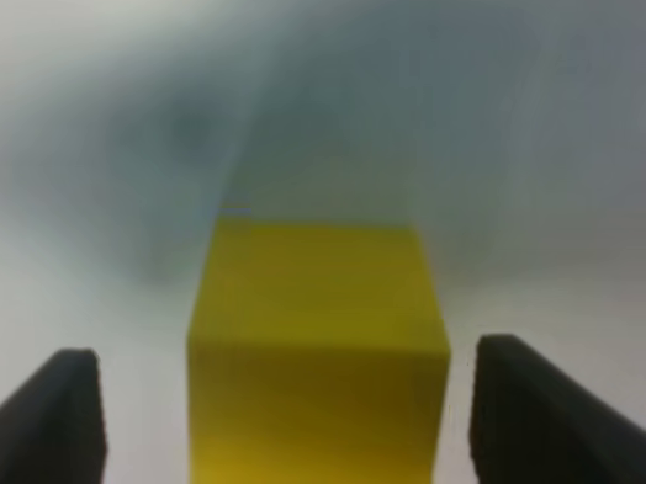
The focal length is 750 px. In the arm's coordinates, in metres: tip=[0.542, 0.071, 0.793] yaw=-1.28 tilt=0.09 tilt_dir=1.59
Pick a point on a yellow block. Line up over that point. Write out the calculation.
Yellow block: at (318, 347)
Going straight down, the gripper lands at: (269, 376)
Gap right in the image ~ 0.008 m
Gap up in the image ~ 0.009 m
Image right, in the arm's axes = (cos(yaw), sin(yaw)) = (cos(-1.28), sin(-1.28)) = (0.287, -0.958)
Image up, in the arm's axes = (-sin(yaw), cos(yaw)) = (0.958, 0.287)
Move = gap right * image right + gap up * image up = 0.008 * (0.287, -0.958) + 0.009 * (0.958, 0.287) = (0.011, -0.005) m
New position = tip + move = (0.542, 0.071) + (0.011, -0.005) = (0.553, 0.066) m
Length of the move = sqrt(0.011**2 + (-0.005)**2) = 0.012 m
Already lined up (within 0.02 m)? 0.012 < 0.02, so yes
